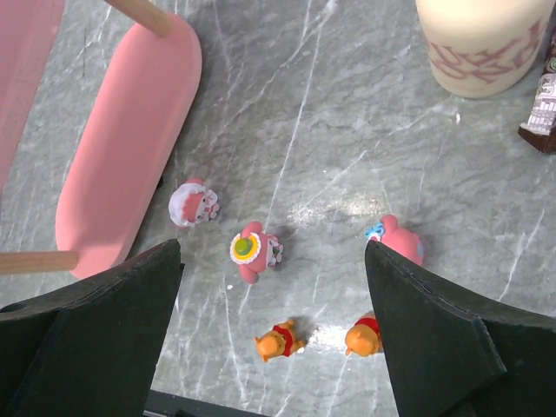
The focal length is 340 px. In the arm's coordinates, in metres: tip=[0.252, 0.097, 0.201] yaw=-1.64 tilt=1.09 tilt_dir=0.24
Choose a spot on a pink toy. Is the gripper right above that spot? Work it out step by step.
Pink toy: at (252, 250)
Where the gripper would land: (387, 249)
Offset right in the image ~ -0.110 m
Offset up in the image ~ -0.002 m
Image right, in the arm's axes = (cos(yaw), sin(yaw)) = (cos(-1.64), sin(-1.64)) = (-0.069, -0.998)
Image up, in the arm's axes = (-sin(yaw), cos(yaw)) = (0.998, -0.069)
Move = offset right * image right + offset up * image up = -0.110 * (-0.069, -0.998) + (-0.002) * (0.998, -0.069) = (0.006, 0.110) m
New position = tip + move = (0.252, 0.097) + (0.006, 0.110) = (0.258, 0.207) m
Distance to move = sqrt(0.006**2 + 0.110**2) = 0.110 m
Lined up (within 0.02 m)? 0.110 >= 0.02, so no
